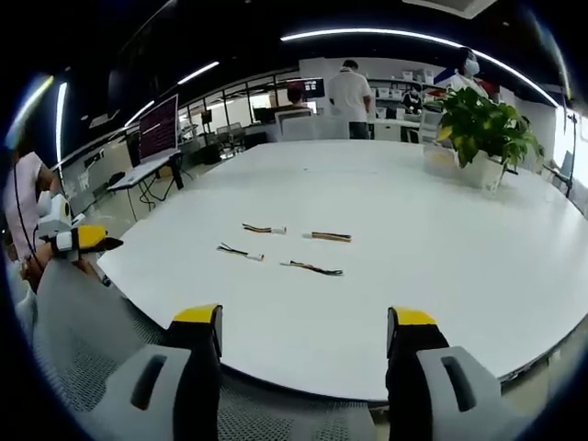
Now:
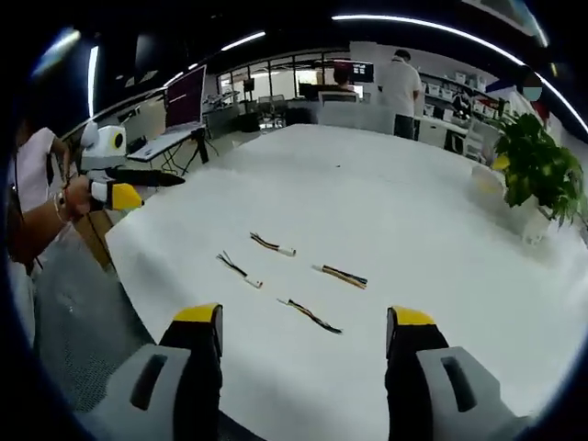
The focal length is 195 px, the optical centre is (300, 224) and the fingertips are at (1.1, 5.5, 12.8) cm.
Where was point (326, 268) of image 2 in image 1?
[315, 233]
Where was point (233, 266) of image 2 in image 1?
[234, 251]
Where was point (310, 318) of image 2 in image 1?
[312, 270]
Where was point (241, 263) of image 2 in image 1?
[240, 247]
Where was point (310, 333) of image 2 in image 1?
[313, 281]
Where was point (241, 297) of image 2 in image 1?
[246, 270]
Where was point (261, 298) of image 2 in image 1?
[265, 266]
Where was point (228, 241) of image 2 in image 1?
[223, 234]
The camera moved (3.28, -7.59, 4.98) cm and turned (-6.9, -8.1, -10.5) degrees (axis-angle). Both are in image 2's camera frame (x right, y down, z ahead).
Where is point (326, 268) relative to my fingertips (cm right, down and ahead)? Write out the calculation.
In image 1: (315, 233)
Lens distortion: small
Corrected for the turn = (315, 233) rotated by (6.9, 8.1, 10.5) degrees = (343, 215)
Shift in y = 215 − 268 = -53 px
Pixels from centre = 215 − 224 = -9 px
Depth = (focal length × move down − pixels from centre × move ahead) ÷ shift = (195 × (-7.59) − (-9) × 4.98) ÷ (-53) = (-1480.05 − (-44.82)) ÷ (-53) = -1435.23 ÷ (-53) = 27.1 cm
Right of the camera ≈ 3.8 cm
Down from the camera ≈ 6.3 cm
Offset = (right, down, depth) − fingertips = (3.8, 6.3, 27.1) − (1.1, 5.5, 12.8) = (2.7, 0.8, 14.3) cm
Would the fingertips close on that exact spot? no
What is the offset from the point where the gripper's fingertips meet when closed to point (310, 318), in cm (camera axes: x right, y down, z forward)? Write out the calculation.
In image 1: (312, 270)
Lens distortion: too large to triangulate
Depth by eye ≈ 21.5 cm
Right of the camera ≈ 1.3 cm
Down from the camera ≈ 11.3 cm
Offset = (right, down, depth) − fingertips = (1.3, 11.3, 21.5) − (1.1, 5.5, 12.8) = (0.2, 5.8, 8.7) cm
Would the fingertips close on that exact spot? no
